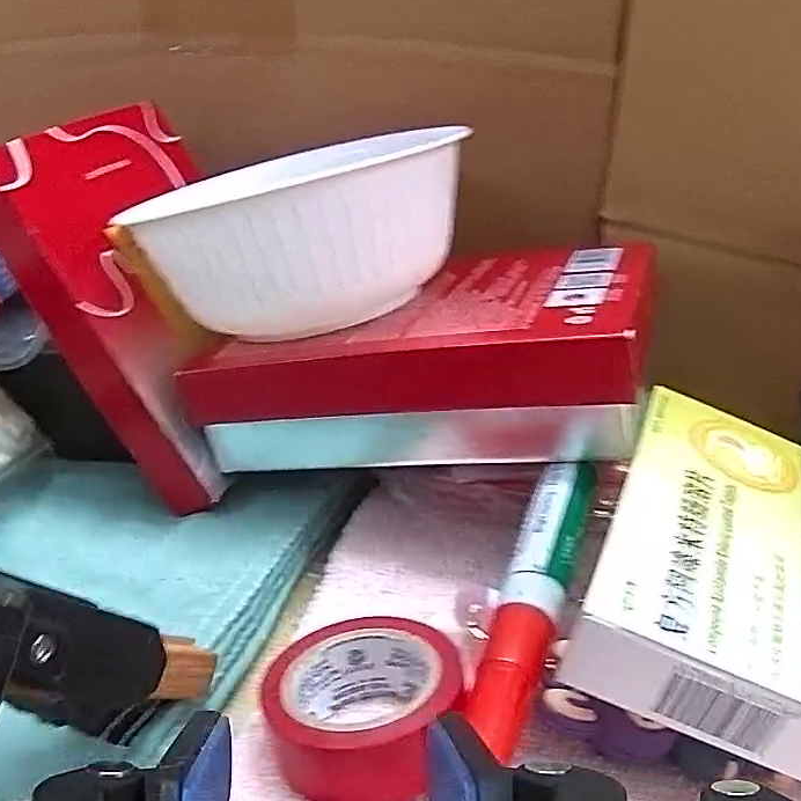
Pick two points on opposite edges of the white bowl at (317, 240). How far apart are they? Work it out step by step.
Actual size ≈ 9.0 cm
Edges: (163, 280), (454, 207)
Size in pixels = √((454 − 163)² + (280 − 207)²) = 300 px
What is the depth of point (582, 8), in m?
0.268
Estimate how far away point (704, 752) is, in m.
0.181
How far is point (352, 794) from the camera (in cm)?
18.0
